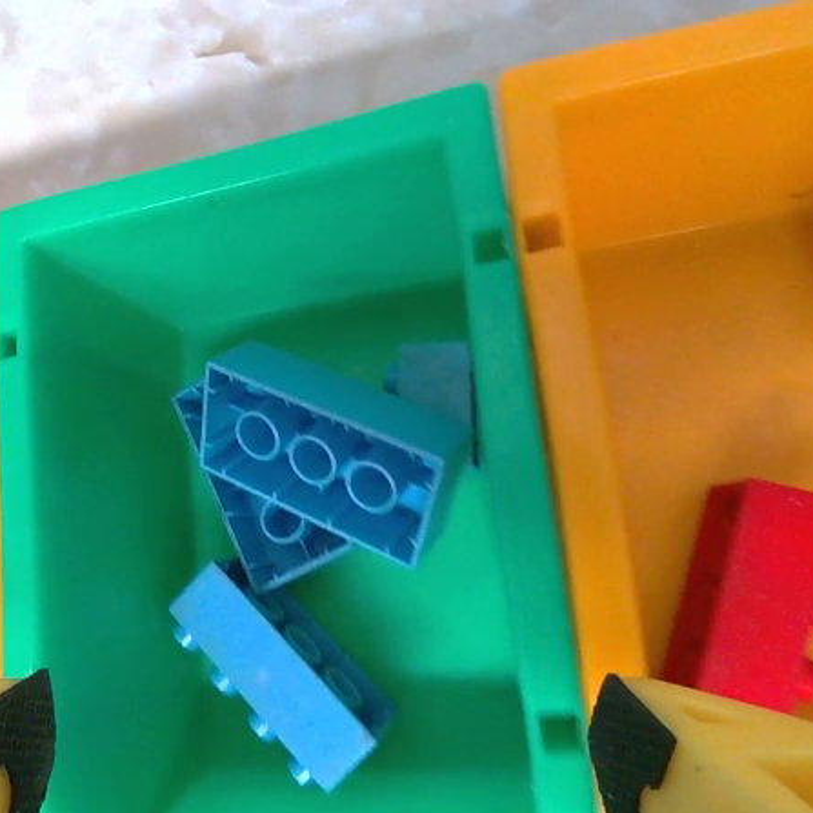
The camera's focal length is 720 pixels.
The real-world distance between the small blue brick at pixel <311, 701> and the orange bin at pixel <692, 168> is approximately 16 cm.
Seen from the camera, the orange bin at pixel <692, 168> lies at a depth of 16 cm.
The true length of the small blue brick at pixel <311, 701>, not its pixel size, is 6 cm.
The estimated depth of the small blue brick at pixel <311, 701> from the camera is 18 cm.
